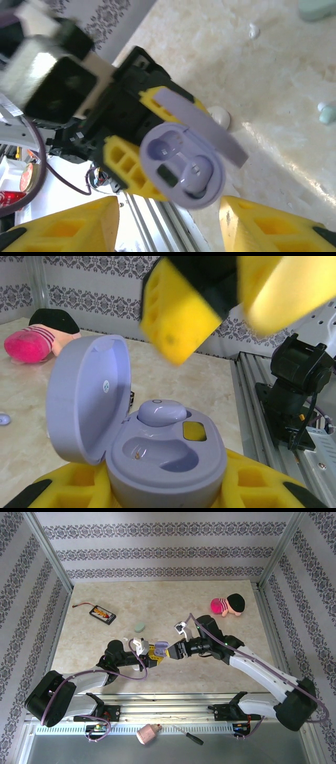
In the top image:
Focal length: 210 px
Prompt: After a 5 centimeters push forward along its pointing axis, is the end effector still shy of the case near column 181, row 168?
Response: No

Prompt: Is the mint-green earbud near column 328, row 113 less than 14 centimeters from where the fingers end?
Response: No

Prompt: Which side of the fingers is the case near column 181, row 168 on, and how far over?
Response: Right 0.7 centimeters

